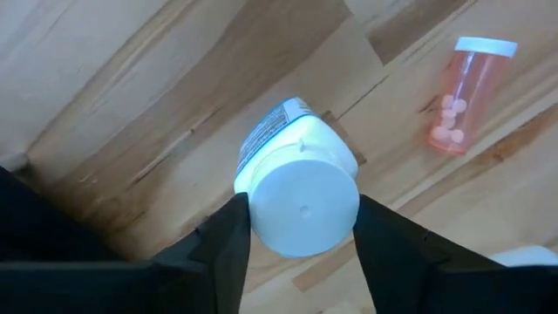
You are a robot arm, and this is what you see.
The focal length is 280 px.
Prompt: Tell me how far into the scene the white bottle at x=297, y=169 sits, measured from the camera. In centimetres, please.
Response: Approximately 9cm.

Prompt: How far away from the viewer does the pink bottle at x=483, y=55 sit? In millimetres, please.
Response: I'd estimate 147mm.

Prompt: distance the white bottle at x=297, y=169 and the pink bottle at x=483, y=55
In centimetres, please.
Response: That's roughly 13cm.

